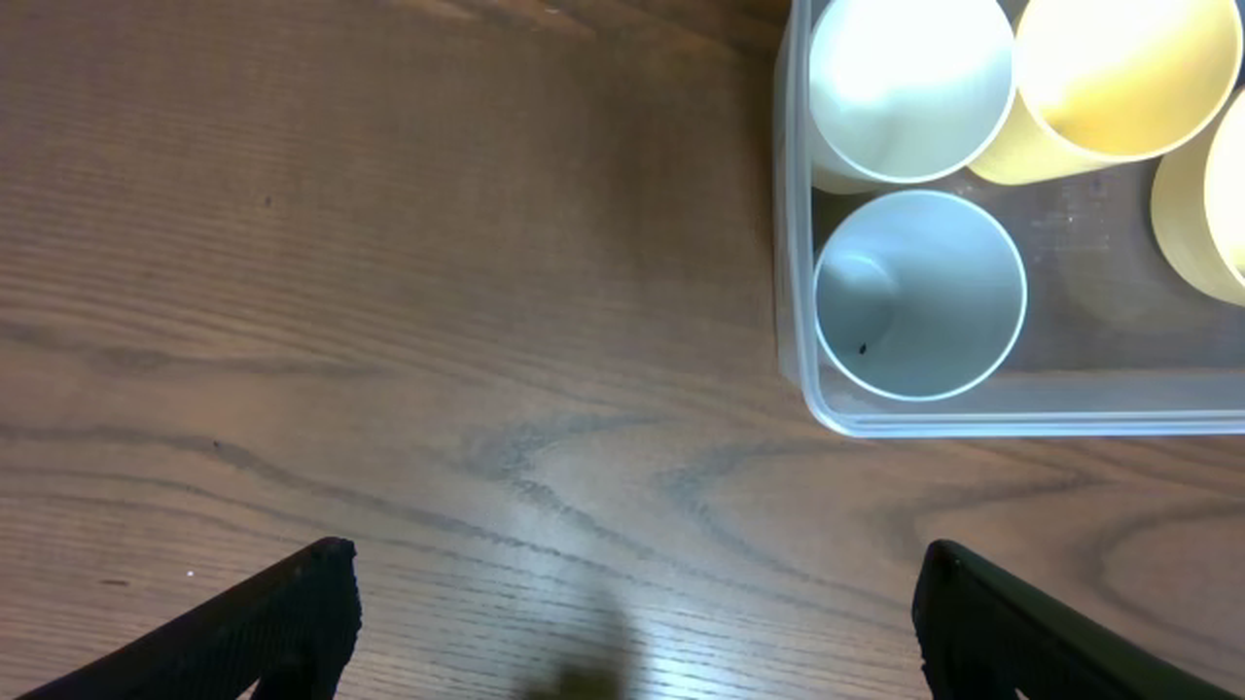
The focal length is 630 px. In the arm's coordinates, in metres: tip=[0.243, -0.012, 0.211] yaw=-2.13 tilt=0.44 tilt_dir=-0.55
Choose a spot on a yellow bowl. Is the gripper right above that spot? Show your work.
Yellow bowl: at (1199, 181)
Where the gripper would land: (626, 412)
Offset right in the picture ≈ 0.242 m
Offset up in the picture ≈ 0.105 m
Picture right, in the arm's axes = (cos(yaw), sin(yaw)) = (cos(-2.13), sin(-2.13)) = (-0.531, -0.848)
Picture up, in the arm's axes = (-sin(yaw), cos(yaw)) = (0.848, -0.531)
Move = offset right · picture right + offset up · picture up = 0.242 · (-0.531, -0.848) + 0.105 · (0.848, -0.531) = (-0.039, -0.261) m
New position = tip + move = (0.243, -0.012) + (-0.039, -0.261) = (0.204, -0.273) m
Distance to move = √((-0.039)² + (-0.261)²) = 0.264 m
Lined up (within 0.02 m)? 0.264 ≥ 0.02, so no
